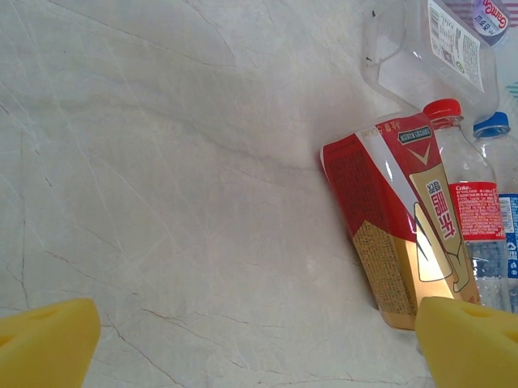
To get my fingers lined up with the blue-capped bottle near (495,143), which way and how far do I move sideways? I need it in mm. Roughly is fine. Right by 252 mm
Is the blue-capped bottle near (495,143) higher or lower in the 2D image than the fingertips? Higher
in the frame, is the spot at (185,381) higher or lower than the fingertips Lower
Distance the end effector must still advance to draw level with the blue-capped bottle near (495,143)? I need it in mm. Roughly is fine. 250 mm
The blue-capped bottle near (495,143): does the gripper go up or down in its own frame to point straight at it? Down
